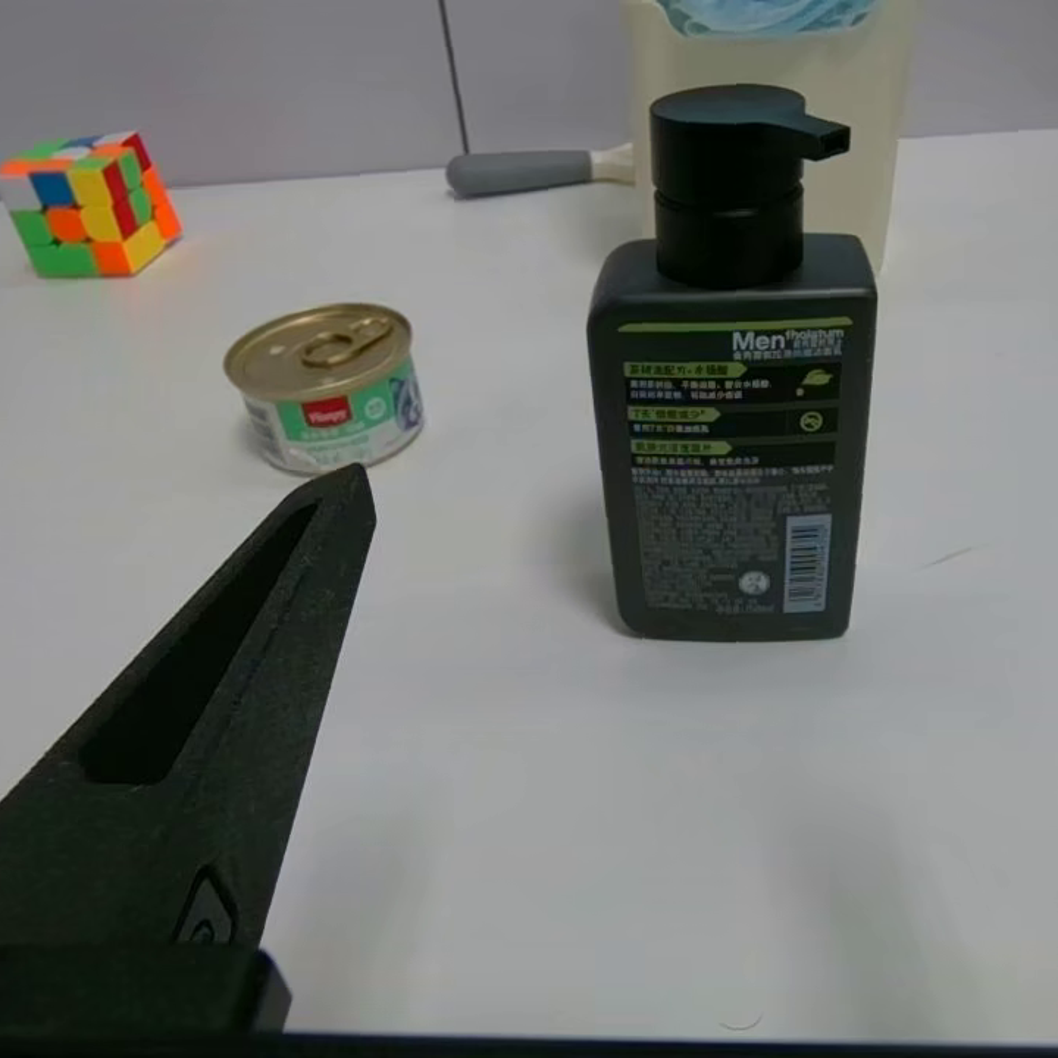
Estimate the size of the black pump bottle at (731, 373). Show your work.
Actual size ≈ 13.6 cm
Edge pixels: (731, 85), (731, 639)
Size in pixels = 639 − 85 = 554 px
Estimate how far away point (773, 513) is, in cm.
23.2
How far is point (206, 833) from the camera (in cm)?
7.5
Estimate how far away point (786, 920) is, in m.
0.197
